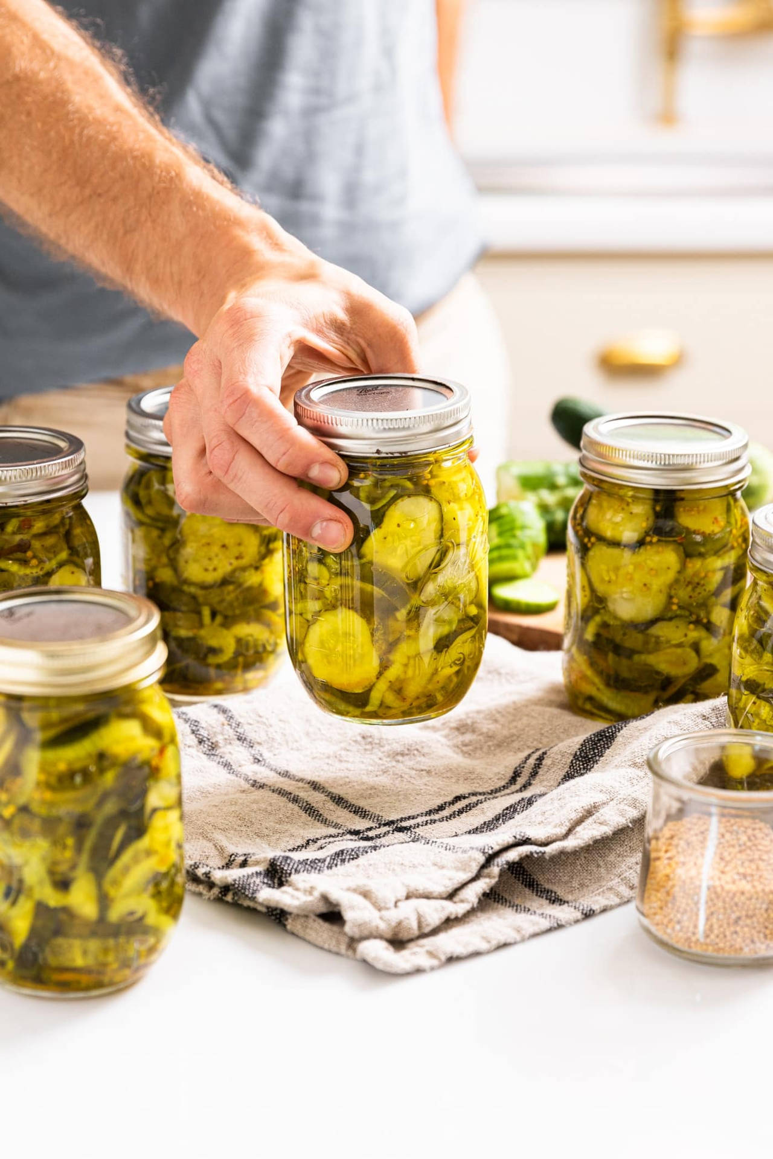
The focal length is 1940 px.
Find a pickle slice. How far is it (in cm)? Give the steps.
Pixel: (634, 579)
Edge pixels: (587, 576), (673, 579)
Size in the image = sqrt((673 - 587)^2 + (579 - 576)^2) = 86 px
True size ≈ 3.9 cm
Distance = focal length * true size / size in the image = 1940 * 3.9 / 86 = 88.0 cm
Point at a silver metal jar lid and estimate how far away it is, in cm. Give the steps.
Pixel: (384, 414)
Edge pixels: (296, 411), (470, 414)
Size in the image = sqrt((470 - 296)^2 + (414 - 411)^2) = 174 px
True size ≈ 7.3 cm
Distance = focal length * true size / size in the image = 1940 * 7.3 / 174 = 81.4 cm
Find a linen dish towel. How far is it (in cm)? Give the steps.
Pixel: (421, 812)
Edge pixels: (189, 826), (722, 720)
Size in the image = sqrt((722 - 189)^2 + (826 - 720)^2) = 543 px
True size ≈ 23.4 cm
Distance = focal length * true size / size in the image = 1940 * 23.4 / 543 = 83.6 cm
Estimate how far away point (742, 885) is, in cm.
72.7
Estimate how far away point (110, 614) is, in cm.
71.5
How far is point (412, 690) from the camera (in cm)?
82.6
